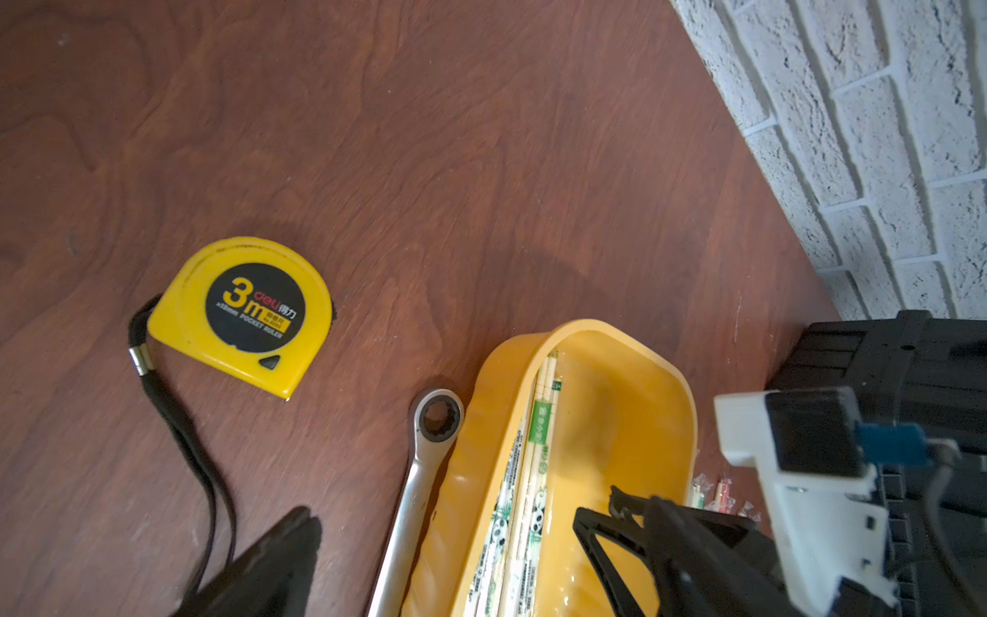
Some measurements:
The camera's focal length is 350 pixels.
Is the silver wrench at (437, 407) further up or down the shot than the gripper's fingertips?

In the shot, the silver wrench at (437, 407) appears further up.

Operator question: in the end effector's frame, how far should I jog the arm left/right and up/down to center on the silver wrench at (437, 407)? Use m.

You'd move 0.031 meters left and 0.055 meters down.

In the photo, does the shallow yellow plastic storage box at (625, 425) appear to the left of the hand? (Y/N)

N.

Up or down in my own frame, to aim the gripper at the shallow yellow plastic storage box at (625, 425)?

Move the gripper down.

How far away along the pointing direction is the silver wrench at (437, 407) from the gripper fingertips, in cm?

Approximately 10.1 centimeters.

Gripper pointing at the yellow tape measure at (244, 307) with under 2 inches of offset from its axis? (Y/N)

N.

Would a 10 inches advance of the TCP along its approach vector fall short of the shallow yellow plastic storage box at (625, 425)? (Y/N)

N.

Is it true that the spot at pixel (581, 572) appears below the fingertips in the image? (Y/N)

Y.

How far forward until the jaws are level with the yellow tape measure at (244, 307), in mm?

63 millimeters or so.

